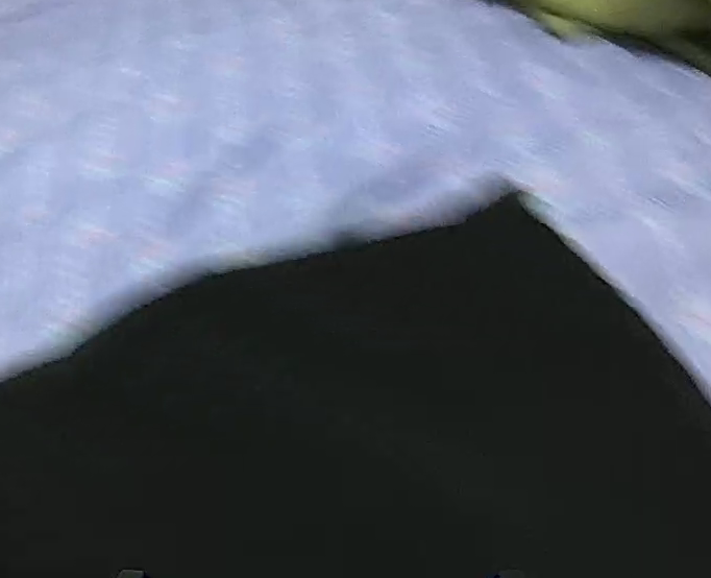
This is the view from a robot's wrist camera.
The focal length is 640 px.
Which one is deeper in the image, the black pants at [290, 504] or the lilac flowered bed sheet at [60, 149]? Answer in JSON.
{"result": "lilac flowered bed sheet"}
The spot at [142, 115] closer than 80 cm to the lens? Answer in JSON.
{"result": true}
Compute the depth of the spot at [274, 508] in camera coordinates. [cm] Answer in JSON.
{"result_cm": 24.6}
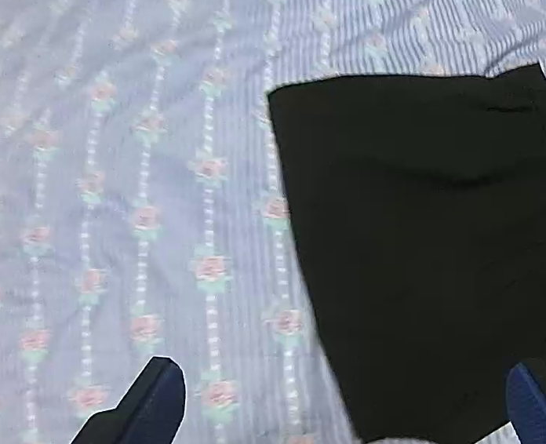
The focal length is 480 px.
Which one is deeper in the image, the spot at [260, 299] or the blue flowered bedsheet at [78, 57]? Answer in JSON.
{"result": "blue flowered bedsheet at [78, 57]"}
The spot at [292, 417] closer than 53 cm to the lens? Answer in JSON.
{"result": true}
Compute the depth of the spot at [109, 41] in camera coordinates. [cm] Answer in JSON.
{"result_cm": 44.2}
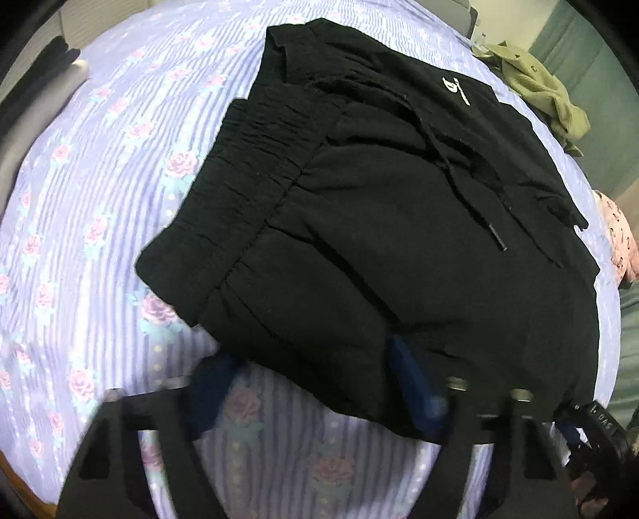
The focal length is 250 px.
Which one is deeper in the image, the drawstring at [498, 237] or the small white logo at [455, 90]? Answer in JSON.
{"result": "small white logo"}
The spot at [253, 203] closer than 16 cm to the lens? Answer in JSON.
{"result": true}
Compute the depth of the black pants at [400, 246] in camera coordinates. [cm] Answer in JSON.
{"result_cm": 10.9}
